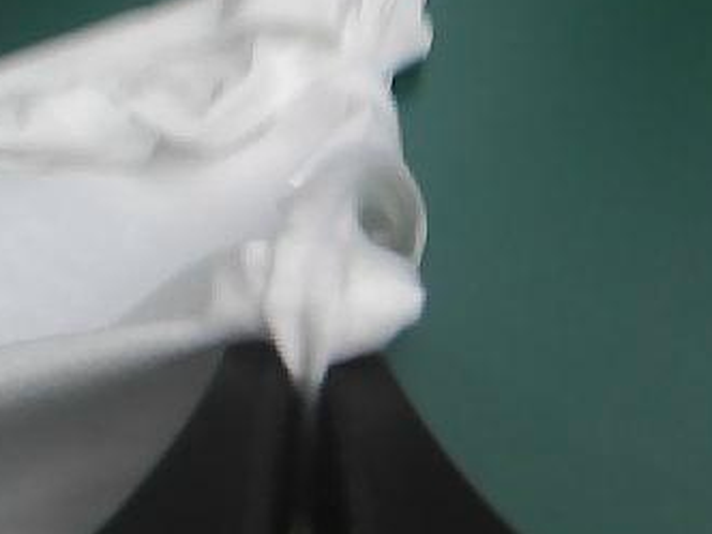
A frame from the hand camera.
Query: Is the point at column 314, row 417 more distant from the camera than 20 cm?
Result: no
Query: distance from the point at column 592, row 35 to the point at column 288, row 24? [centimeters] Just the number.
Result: 17.7
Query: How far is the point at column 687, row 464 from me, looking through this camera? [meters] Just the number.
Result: 0.514
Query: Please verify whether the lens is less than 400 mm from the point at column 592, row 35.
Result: no
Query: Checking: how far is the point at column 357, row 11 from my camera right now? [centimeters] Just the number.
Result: 57.9
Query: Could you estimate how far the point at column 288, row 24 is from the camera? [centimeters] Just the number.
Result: 56.0
